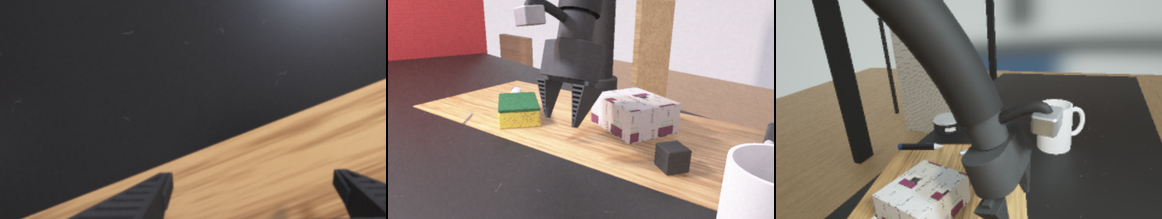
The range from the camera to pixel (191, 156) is 18.6 centimetres.
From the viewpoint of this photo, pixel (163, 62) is 18.7 centimetres away.
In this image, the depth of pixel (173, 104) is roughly 18.8 centimetres.
